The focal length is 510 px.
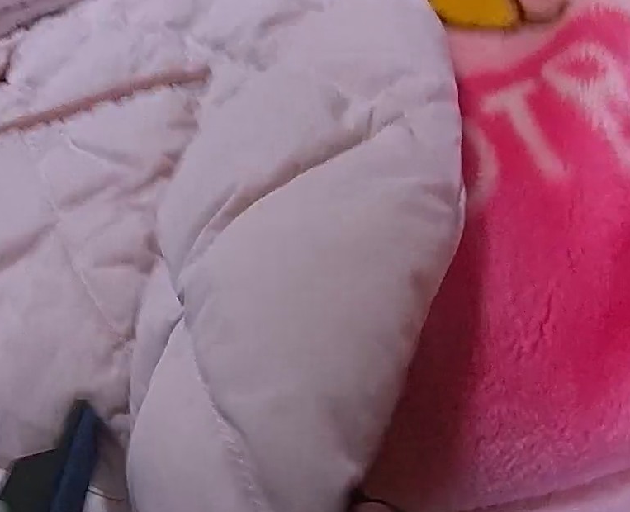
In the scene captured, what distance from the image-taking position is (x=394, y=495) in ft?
0.352

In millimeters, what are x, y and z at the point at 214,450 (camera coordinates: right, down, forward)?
(-16, 32, 79)

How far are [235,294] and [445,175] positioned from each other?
5.7 centimetres

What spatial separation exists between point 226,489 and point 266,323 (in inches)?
1.18

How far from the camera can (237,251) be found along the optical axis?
10.1cm

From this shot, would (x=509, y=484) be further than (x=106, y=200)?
No

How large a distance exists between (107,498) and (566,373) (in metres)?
0.114

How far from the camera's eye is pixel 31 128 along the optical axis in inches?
7.94

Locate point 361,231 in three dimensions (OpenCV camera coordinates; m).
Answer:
(0.009, -0.005, 0.101)

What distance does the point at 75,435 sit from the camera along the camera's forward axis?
0.302ft

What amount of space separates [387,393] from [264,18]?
0.553 ft

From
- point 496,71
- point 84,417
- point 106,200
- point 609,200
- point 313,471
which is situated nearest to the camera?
point 313,471

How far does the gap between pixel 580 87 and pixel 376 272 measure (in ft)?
0.350

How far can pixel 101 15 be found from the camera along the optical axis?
0.909 feet

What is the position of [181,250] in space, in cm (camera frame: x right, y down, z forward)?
(-3.1, -0.1, 11.7)

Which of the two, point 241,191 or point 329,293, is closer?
point 329,293

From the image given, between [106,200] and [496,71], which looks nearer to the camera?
[106,200]

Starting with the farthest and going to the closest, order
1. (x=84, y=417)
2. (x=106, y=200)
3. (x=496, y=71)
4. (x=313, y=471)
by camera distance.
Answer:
1. (x=496, y=71)
2. (x=106, y=200)
3. (x=84, y=417)
4. (x=313, y=471)

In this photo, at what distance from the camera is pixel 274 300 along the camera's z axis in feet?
0.303

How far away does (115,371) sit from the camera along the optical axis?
0.115 metres

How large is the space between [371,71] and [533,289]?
0.076 meters

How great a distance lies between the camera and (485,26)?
0.205 meters

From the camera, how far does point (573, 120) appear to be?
13.8 centimetres
